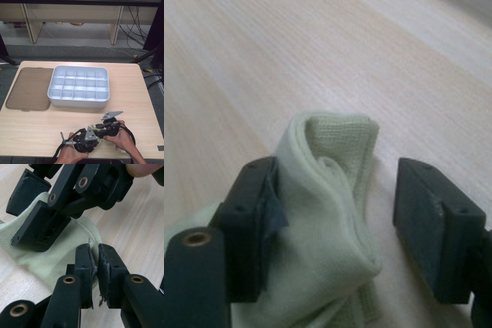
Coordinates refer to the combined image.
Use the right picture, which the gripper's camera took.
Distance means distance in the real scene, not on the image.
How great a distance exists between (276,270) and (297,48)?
0.112 m

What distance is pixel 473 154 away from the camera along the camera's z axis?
0.386ft

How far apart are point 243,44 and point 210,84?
2.8 cm

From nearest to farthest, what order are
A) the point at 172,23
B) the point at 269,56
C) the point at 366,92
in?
the point at 366,92
the point at 269,56
the point at 172,23

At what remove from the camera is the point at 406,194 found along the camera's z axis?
8.9 centimetres

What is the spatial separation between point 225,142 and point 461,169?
3.78 inches

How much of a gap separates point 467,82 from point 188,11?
15.9 centimetres

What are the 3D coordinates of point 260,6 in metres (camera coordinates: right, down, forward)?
(-0.037, -0.086, 0.173)

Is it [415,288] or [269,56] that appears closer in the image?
[415,288]

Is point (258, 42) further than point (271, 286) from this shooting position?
Yes

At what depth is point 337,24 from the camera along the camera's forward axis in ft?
0.513

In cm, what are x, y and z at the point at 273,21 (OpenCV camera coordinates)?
(-2.8, -7.4, 16.7)

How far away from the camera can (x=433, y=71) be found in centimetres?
13.5

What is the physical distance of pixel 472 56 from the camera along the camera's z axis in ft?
0.440

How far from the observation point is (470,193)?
0.113 metres

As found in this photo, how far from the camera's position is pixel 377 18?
0.500 feet

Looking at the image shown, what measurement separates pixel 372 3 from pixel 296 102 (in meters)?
0.063

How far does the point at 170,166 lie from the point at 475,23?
146 mm

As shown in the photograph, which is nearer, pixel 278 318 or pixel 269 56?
pixel 278 318

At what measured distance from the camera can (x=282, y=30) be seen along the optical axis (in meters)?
0.163

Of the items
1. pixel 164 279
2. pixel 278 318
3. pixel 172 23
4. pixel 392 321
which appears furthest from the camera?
pixel 172 23

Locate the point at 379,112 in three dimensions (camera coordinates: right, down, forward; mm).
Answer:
(20, -21, 132)

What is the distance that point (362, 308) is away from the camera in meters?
0.098
